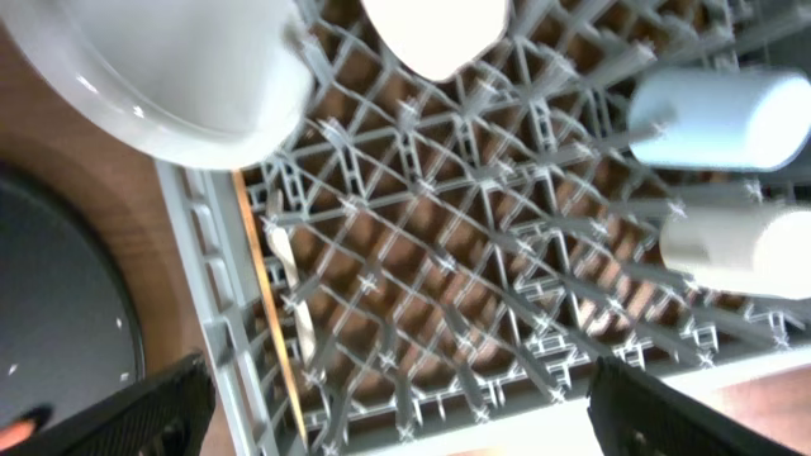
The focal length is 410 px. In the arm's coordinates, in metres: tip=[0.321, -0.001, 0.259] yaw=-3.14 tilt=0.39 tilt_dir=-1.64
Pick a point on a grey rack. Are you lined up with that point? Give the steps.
Grey rack: pixel (488, 147)
Spot straight below the gripper: (395, 254)
Offset right in the image ≈ 0.078 m
Offset up in the image ≈ 0.092 m
Image right, in the arm's axes = (cos(yaw), sin(yaw)) = (cos(-3.14), sin(-3.14)) = (-1.000, -0.002)
Image up, in the arm's axes = (-sin(yaw), cos(yaw)) = (0.002, -1.000)
Move = offset right · image right + offset up · image up = 0.078 · (-1.000, -0.002) + 0.092 · (0.002, -1.000) = (-0.078, -0.092) m
New position = tip + move = (0.321, -0.001) + (-0.078, -0.092) = (0.243, -0.093) m
Length of the move = √((-0.078)² + (-0.092)²) = 0.121 m
Lined up (within 0.02 m)? 0.121 ≥ 0.02, so no
